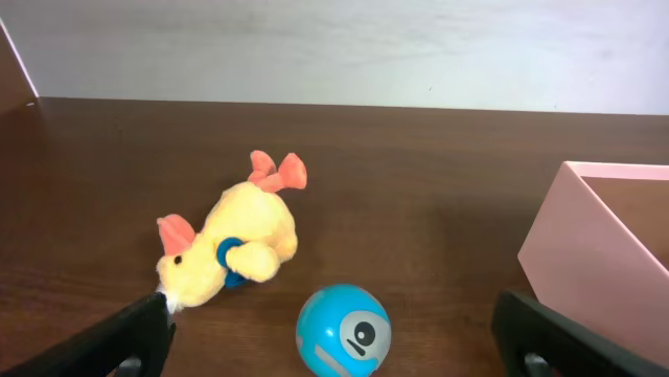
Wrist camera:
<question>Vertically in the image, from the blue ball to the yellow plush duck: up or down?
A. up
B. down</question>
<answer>A</answer>
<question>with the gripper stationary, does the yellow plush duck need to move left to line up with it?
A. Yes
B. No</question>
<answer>B</answer>
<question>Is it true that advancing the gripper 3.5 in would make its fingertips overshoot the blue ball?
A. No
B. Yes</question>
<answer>B</answer>
